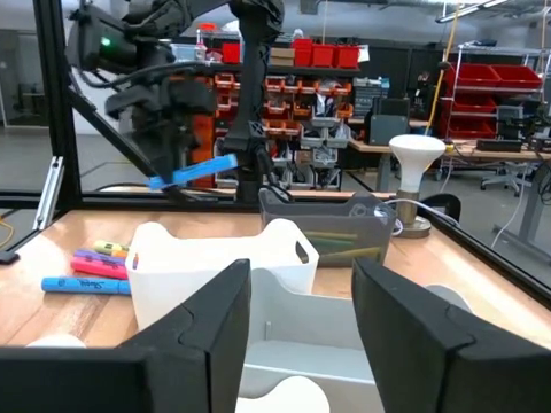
Please tell me the depth of the point at 541,200 as seen from the camera. In cm, please.

258.1 cm

Please tell me the depth of the point at 63,153 as seen from the camera. In cm, please.

70.0 cm

Please tell me the depth of the point at 262,92 as seen from the camera. In cm, please.

73.2 cm

Please tell me the depth of the point at 272,210 as seen from the camera. In cm, please.

60.5 cm

Please tell me the depth of the point at 124,44 as seen from the camera. In cm, please.

46.8 cm

Please tell me the depth of the point at 433,389 as seen from the camera. In cm, please.

6.5 cm

Find the depth of the point at 405,54. In cm, please.

403.1 cm

